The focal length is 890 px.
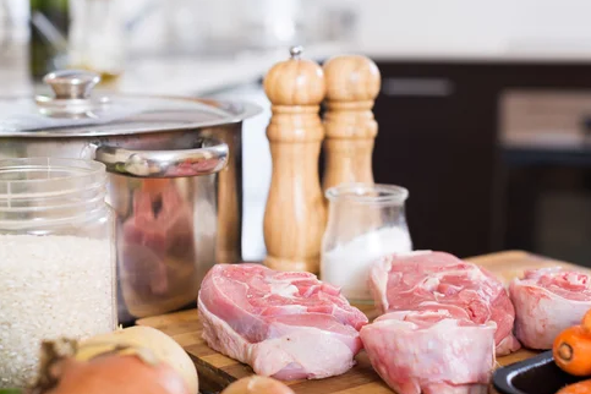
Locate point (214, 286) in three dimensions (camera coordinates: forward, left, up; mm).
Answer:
(895, 81, -90)

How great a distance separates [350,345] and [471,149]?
8.41ft

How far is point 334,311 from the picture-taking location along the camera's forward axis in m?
0.86

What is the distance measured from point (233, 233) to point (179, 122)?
0.15 metres

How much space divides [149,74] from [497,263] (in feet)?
4.84

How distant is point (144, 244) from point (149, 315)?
0.11 m

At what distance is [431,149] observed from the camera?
3.36m

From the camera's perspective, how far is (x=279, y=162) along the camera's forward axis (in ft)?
3.76

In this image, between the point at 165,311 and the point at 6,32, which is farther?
the point at 6,32

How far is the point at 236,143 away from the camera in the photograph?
0.99 metres

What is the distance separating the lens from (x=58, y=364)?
1.96 feet

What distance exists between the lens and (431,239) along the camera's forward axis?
3.37 meters

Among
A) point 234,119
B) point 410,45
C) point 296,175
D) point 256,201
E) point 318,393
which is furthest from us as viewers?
point 410,45

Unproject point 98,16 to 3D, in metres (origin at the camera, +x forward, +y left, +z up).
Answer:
(2.38, 0.53, 0.49)

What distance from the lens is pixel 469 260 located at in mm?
1303

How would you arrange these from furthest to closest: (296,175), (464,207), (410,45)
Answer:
1. (410,45)
2. (464,207)
3. (296,175)

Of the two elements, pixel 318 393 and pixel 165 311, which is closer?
pixel 318 393

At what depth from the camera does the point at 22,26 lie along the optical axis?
8.82ft

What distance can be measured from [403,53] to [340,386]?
9.04ft

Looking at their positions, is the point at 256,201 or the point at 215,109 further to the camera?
the point at 256,201

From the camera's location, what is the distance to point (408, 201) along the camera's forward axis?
3361 millimetres

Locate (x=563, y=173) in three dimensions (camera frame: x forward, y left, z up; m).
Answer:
(3.21, -0.96, 0.09)

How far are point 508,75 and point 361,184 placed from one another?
225 cm
